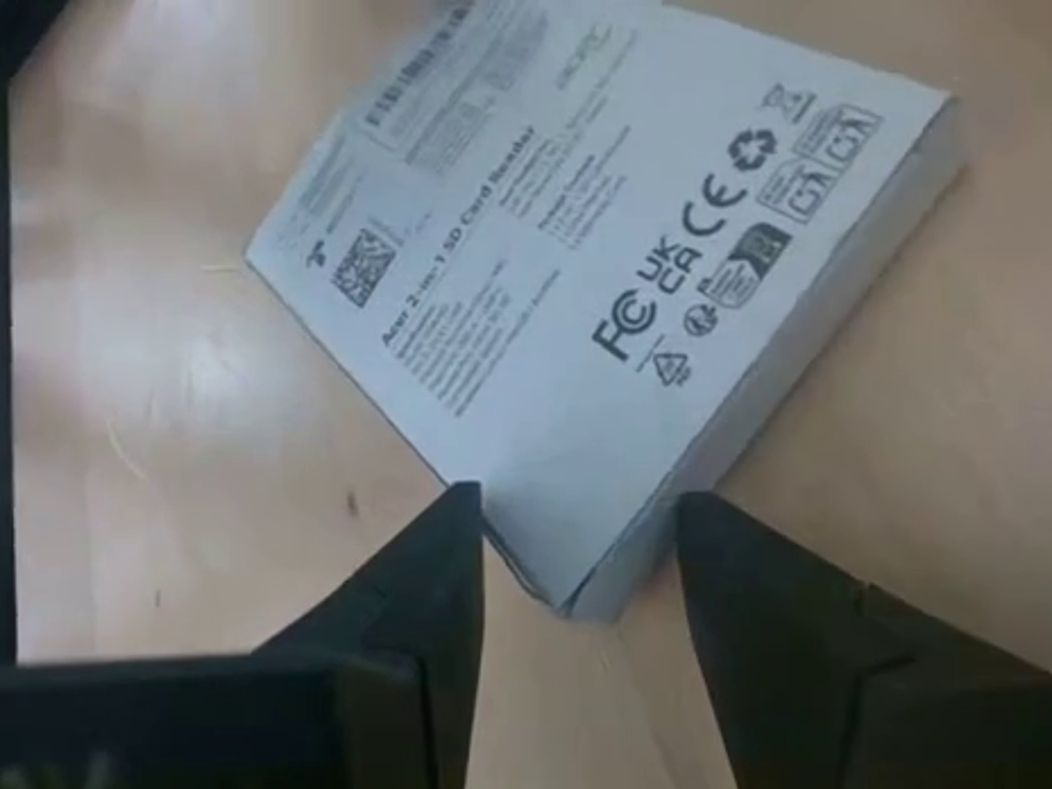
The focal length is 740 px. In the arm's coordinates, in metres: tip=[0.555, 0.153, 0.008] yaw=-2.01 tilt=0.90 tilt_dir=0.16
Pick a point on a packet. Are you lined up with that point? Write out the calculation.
Packet: pixel (579, 595)
Where the gripper would land if lowered vertically: (609, 531)
Offset right in the image: about -0.001 m
Offset up in the image: about -0.009 m
Image right, in the arm's axes = (cos(yaw), sin(yaw)) = (cos(-2.01), sin(-2.01)) = (-0.425, -0.905)
Image up, in the arm's axes = (-sin(yaw), cos(yaw)) = (0.905, -0.425)
Move = offset right * image right + offset up * image up = -0.001 * (-0.425, -0.905) + (-0.009) * (0.905, -0.425) = (-0.008, 0.005) m
New position = tip + move = (0.555, 0.153) + (-0.008, 0.005) = (0.547, 0.158) m
Length of the move = sqrt((-0.008)^2 + 0.005^2) = 0.009 m
Lined up (within 0.02 m)? 0.009 < 0.02, so yes
